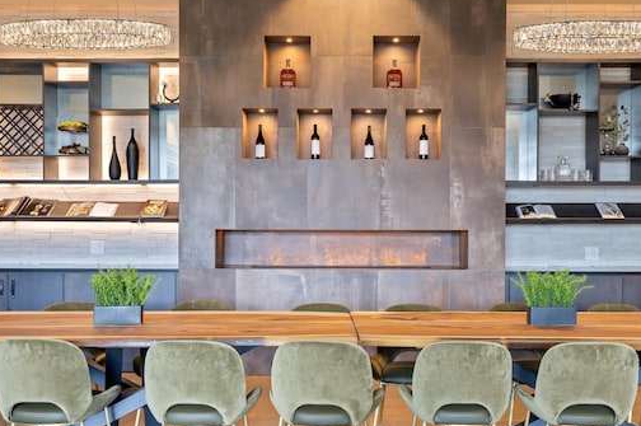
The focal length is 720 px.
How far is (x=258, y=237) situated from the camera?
6.60m

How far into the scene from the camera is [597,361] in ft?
10.3

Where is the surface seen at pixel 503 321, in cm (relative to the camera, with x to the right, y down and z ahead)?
(102, 61, 400)

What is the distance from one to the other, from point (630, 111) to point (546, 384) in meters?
4.43

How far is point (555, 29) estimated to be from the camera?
4615mm

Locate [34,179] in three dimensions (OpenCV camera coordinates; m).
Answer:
(-2.62, -0.30, 6.71)

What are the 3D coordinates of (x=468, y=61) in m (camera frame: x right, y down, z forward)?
(1.27, -1.30, 6.19)

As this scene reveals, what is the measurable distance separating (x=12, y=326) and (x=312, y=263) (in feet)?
10.5

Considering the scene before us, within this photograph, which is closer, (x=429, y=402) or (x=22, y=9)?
(x=429, y=402)

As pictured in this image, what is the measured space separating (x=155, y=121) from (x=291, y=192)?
159 centimetres

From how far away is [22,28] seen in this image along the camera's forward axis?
4789mm

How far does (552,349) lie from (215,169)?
3764mm

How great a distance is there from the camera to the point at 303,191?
20.5 feet

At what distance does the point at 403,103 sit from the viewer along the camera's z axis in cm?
621

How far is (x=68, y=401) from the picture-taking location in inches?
127

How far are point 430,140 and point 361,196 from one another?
874mm

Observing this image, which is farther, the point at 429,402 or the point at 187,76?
the point at 187,76

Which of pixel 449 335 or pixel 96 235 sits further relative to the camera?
pixel 96 235

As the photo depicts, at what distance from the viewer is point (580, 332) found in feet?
11.8

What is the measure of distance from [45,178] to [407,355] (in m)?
3.66

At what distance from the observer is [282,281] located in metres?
6.15
